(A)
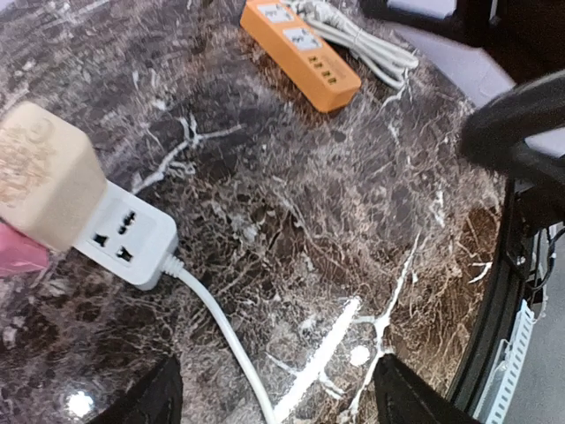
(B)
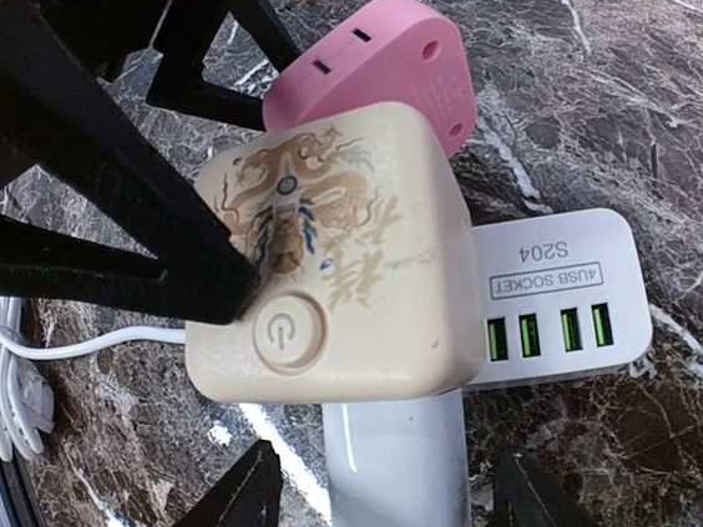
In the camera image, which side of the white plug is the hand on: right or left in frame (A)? right
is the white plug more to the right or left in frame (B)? right
